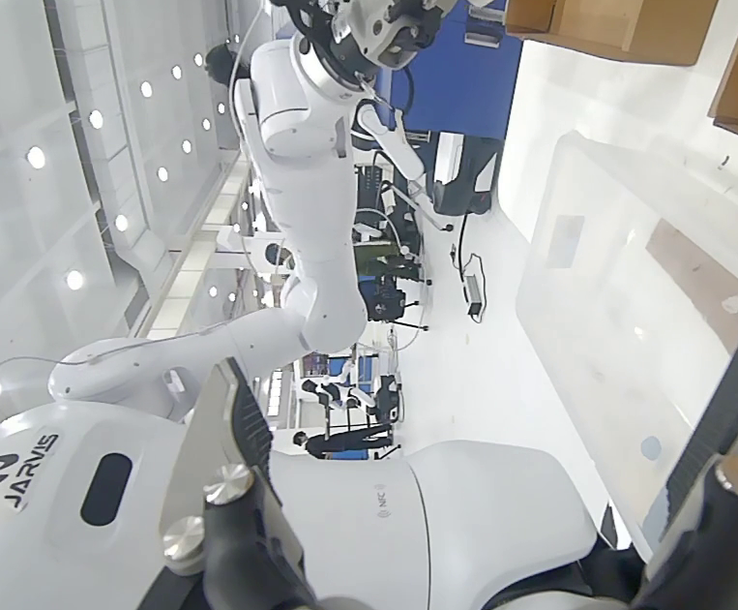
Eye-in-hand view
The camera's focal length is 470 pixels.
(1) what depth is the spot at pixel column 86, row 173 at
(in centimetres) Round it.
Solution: 499 centimetres
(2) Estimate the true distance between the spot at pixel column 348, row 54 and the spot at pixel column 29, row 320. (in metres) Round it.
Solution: 4.75 metres
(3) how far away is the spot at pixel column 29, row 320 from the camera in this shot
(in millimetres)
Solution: 4260 millimetres
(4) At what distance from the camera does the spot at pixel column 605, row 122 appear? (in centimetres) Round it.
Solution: 46 centimetres
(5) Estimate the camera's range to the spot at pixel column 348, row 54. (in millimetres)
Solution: 426 millimetres
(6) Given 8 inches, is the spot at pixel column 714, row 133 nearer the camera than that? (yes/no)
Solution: no
